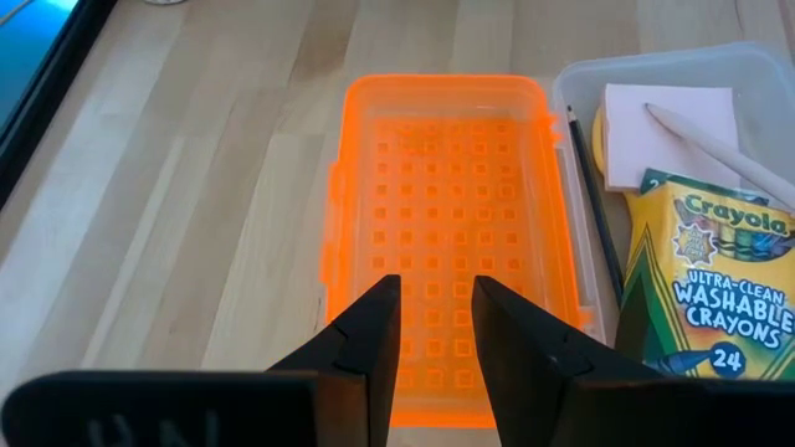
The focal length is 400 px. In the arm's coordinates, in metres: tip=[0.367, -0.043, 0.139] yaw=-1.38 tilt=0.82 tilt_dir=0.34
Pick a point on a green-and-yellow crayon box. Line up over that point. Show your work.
Green-and-yellow crayon box: at (708, 273)
Spot straight below the gripper: (456, 365)
Error right in the picture ≈ 0.127 m
Error up in the picture ≈ 0.035 m
Picture right, in the arm's axes = (cos(yaw), sin(yaw)) = (cos(-1.38), sin(-1.38)) = (0.190, -0.982)
Picture up, in the arm's axes = (-sin(yaw), cos(yaw)) = (0.982, 0.190)
Move = error right × picture right + error up × picture up = 0.127 × (0.190, -0.982) + 0.035 × (0.982, 0.190) = (0.059, -0.118) m
Goal = tip + move = (0.367, -0.043) + (0.059, -0.118) = (0.426, -0.161) m
Length of the move = √(0.059² + (-0.118)²) = 0.132 m
Lined up before moving (within 0.02 m)? 0.132 ≥ 0.02, so no
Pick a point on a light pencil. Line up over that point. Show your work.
Light pencil: at (719, 148)
Spot straight below the gripper: (456, 365)
Error right in the picture ≈ 0.159 m
Error up in the picture ≈ 0.112 m
Picture right, in the arm's axes = (cos(yaw), sin(yaw)) = (cos(-1.38), sin(-1.38)) = (0.190, -0.982)
Picture up, in the arm's axes = (-sin(yaw), cos(yaw)) = (0.982, 0.190)
Move = error right × picture right + error up × picture up = 0.159 × (0.190, -0.982) + 0.112 × (0.982, 0.190) = (0.140, -0.135) m
Goal = tip + move = (0.367, -0.043) + (0.140, -0.135) = (0.507, -0.178) m
Length of the move = √(0.140² + (-0.135)²) = 0.194 m
Lined up before moving (within 0.02 m)? 0.194 ≥ 0.02, so no
